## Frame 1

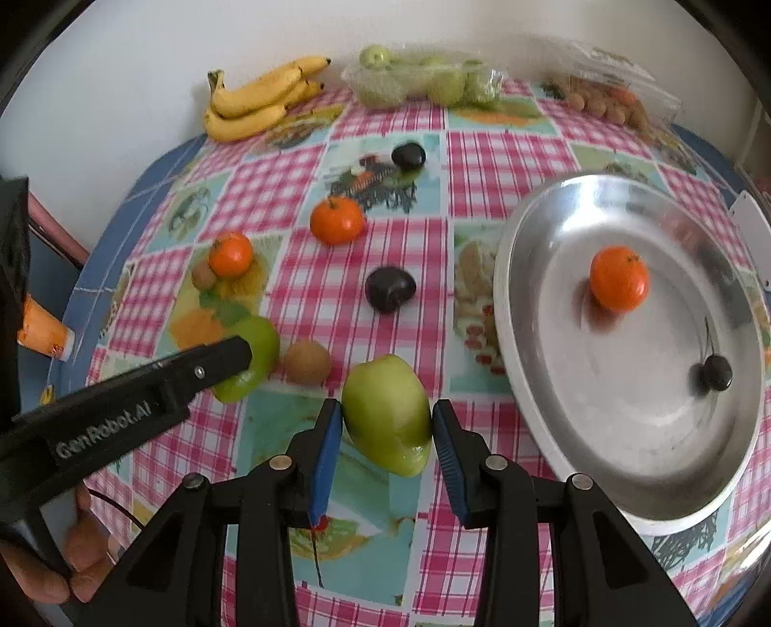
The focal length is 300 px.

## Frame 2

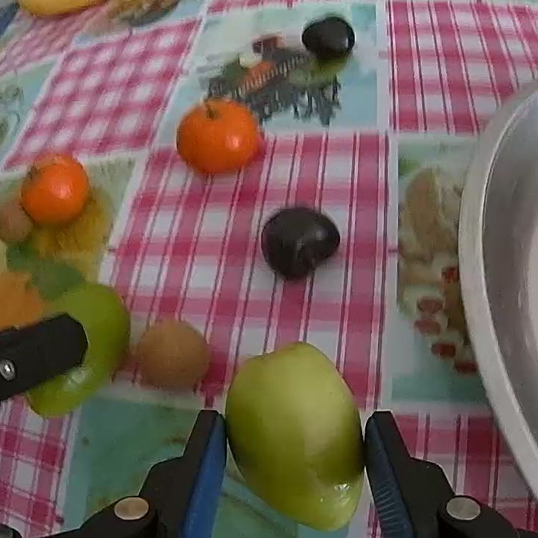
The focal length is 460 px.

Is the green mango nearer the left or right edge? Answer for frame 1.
left
